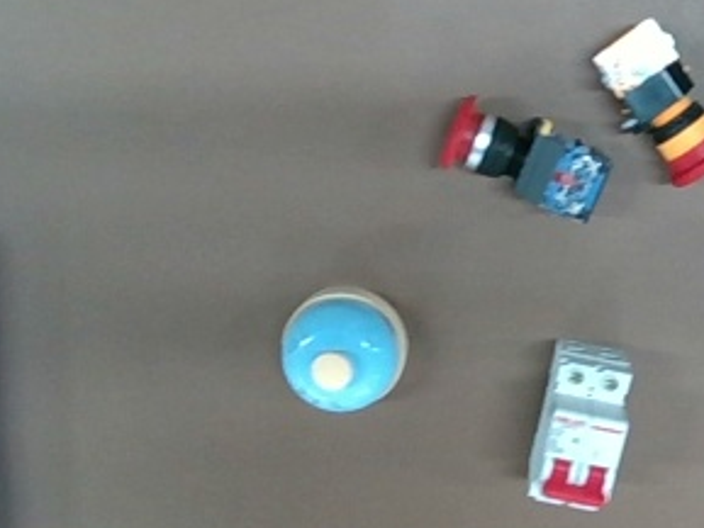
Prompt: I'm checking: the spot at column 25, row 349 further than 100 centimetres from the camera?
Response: No

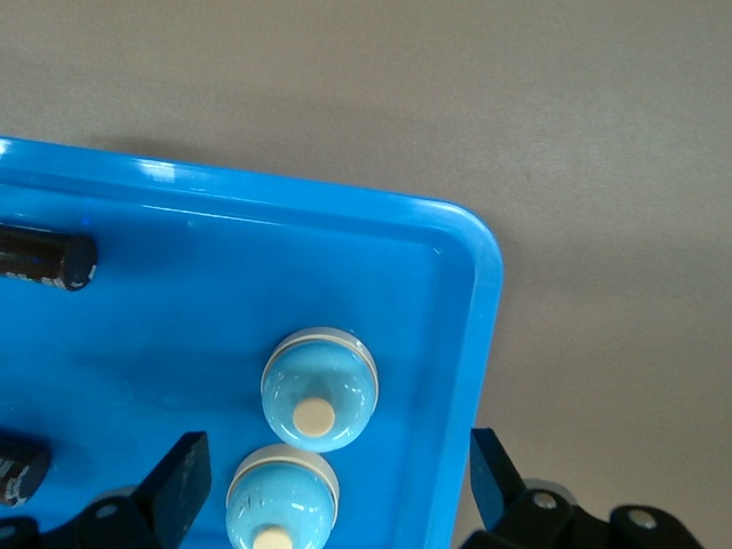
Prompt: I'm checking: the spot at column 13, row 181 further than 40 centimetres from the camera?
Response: No

